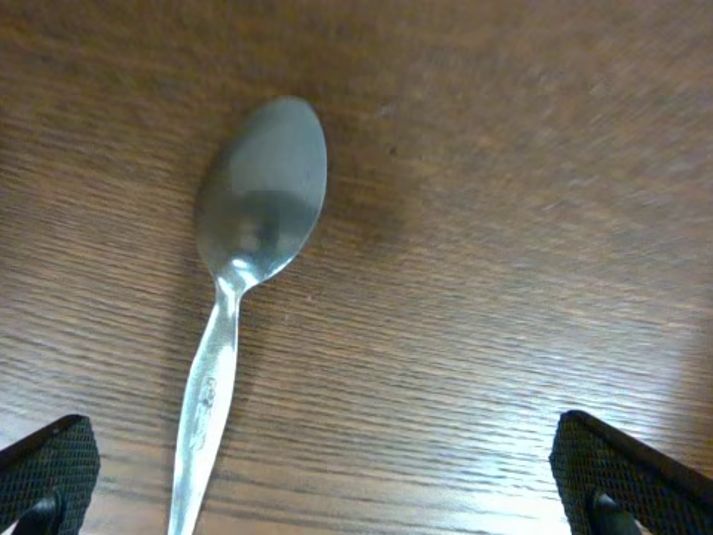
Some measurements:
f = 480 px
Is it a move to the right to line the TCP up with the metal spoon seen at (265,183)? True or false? False.
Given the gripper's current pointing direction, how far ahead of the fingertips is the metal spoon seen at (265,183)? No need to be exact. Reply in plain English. In the gripper's forward direction, the gap from the tips to the metal spoon seen at (265,183) measures 0.04 metres.
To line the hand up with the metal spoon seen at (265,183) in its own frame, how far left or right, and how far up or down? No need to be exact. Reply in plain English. To line the gripper up with the metal spoon seen at (265,183) in its own frame, it should move 0.01 metres left and 0.04 metres up.
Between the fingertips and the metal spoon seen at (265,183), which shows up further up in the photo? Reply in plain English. The metal spoon seen at (265,183) is further up in the photo.
